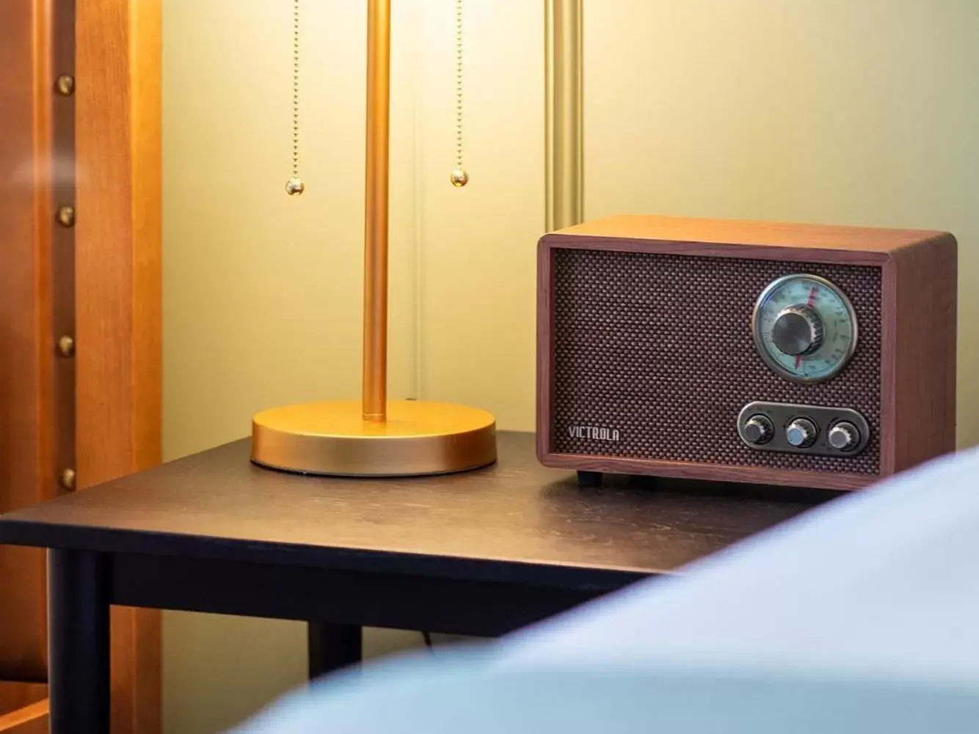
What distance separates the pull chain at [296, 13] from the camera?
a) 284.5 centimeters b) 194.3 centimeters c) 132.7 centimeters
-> b)
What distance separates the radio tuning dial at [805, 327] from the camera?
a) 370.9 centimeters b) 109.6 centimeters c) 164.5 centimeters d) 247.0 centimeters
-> c)
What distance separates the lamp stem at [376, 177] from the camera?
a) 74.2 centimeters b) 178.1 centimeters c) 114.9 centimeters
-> b)
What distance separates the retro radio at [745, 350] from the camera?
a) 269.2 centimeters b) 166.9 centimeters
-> b)
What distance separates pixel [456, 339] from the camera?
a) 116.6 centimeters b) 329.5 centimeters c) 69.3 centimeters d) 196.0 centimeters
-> d)
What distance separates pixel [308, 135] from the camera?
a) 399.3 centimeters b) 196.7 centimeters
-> b)
